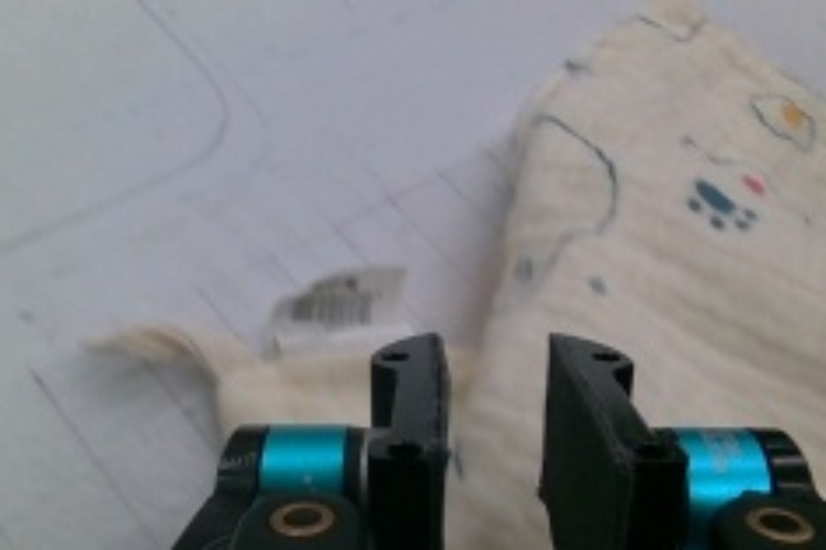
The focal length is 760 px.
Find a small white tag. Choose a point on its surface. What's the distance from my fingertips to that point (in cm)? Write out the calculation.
Where the fingertips would meet: pixel (484, 415), depth ~ 11.4 cm
Small white tag: pixel (344, 313), depth ~ 18.0 cm
Forward = object depth - fingertip depth = 18.0 - 11.4 = 6.6 cm
Right of the fingertips ~ -2.7 cm
Down from the fingertips ~ -2.0 cm
Distance = sqrt(forward**2 + right**2 + down**2) = sqrt(6.6**2 + (-2.7)**2 + (-2.0)**2) = 7.4 cm
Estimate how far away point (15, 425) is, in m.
0.145
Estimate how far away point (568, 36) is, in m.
0.270
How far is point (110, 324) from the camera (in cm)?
16.2
